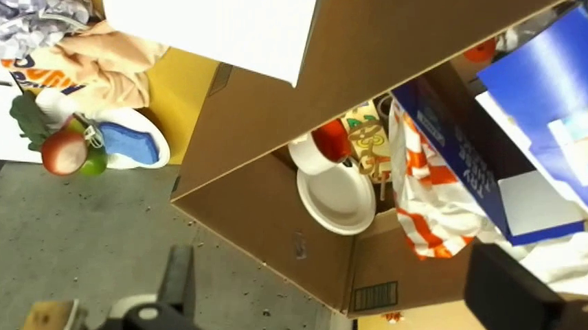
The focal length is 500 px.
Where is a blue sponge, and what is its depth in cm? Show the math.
Position in the image: (132, 143)
Endpoints: (103, 136), (158, 152)
Apparent size = √((158 - 103)² + (152 - 136)²) = 57 px
Real size ≈ 10.7 cm
Distance = focal length × real size / apparent size = 500 × 10.7 / 57 = 93.9 cm
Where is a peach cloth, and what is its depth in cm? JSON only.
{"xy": [95, 64], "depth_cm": 74.3}
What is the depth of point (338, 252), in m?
0.809
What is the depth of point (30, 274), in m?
0.897
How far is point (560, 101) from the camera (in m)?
0.397
